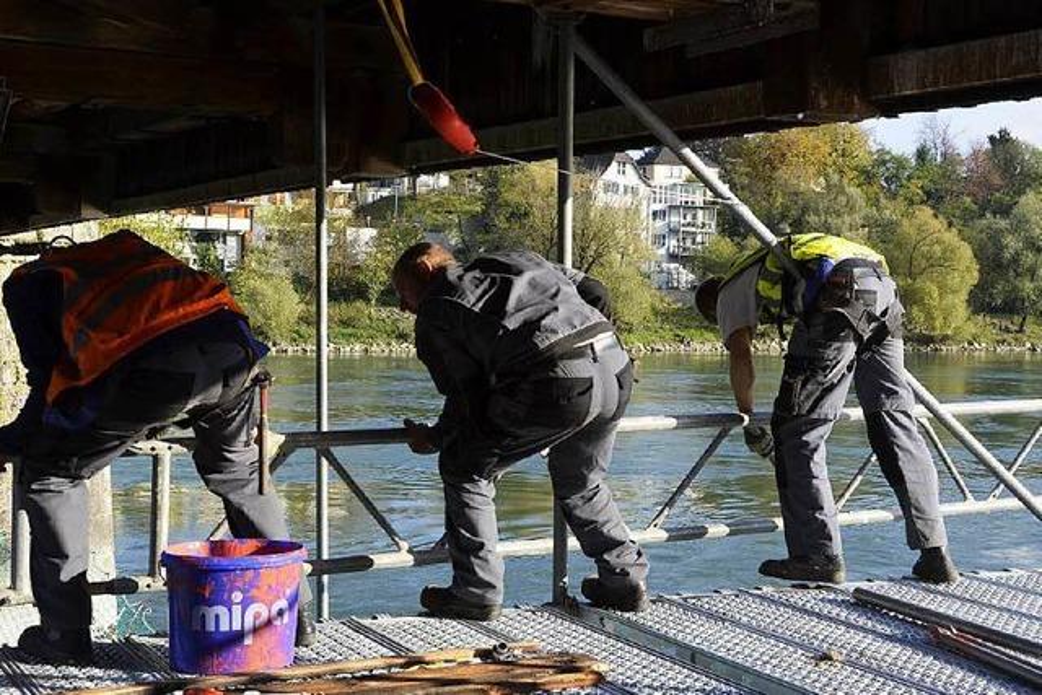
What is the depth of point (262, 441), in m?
4.95
